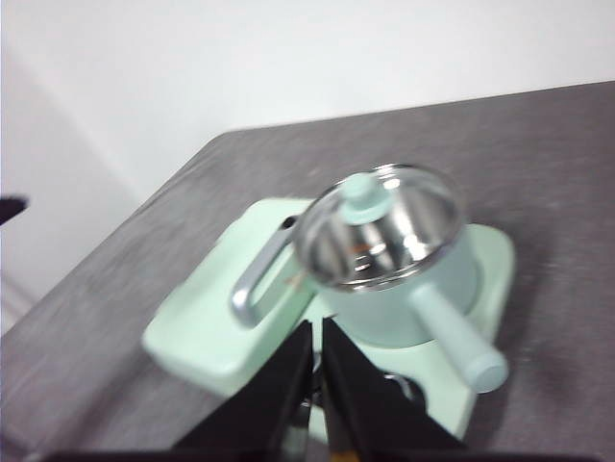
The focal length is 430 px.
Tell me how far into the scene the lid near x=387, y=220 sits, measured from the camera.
14.9 inches.
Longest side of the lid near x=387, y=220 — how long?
6.0 inches.
